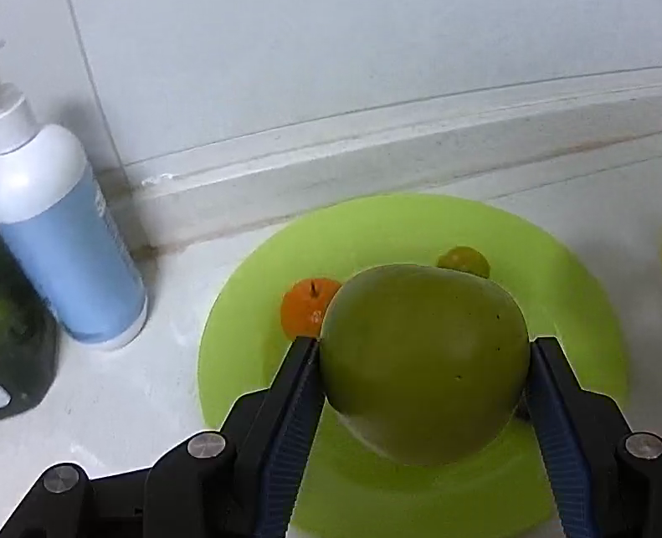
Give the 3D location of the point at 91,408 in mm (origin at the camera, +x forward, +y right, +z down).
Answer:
(270, -141, 82)

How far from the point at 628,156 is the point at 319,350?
14.69 inches

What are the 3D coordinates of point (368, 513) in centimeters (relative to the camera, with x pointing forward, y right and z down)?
(20.7, 1.3, 10.7)

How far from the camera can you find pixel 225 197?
33.6 cm

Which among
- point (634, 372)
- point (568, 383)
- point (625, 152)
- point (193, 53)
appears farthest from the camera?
point (625, 152)

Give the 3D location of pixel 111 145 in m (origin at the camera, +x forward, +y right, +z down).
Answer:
(0.302, -0.143, -0.074)

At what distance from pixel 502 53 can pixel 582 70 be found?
7.9 centimetres

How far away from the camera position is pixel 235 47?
0.911 ft

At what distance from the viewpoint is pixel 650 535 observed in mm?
54

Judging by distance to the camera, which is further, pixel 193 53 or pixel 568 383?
pixel 193 53

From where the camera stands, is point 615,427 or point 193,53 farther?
point 193,53

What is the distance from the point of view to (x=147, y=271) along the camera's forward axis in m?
0.338

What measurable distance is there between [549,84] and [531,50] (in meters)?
0.037

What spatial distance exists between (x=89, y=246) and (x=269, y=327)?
4.19 inches

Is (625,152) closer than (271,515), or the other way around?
(271,515)

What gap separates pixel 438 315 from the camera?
98 millimetres

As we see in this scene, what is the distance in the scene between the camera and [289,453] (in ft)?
0.301

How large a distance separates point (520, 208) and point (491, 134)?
2.31 inches

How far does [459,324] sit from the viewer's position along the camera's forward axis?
98 millimetres

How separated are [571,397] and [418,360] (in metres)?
0.031

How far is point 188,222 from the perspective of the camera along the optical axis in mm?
342

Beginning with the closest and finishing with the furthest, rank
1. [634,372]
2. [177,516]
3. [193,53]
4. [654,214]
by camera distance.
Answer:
[177,516] → [634,372] → [193,53] → [654,214]

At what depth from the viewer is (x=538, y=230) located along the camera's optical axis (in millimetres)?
295
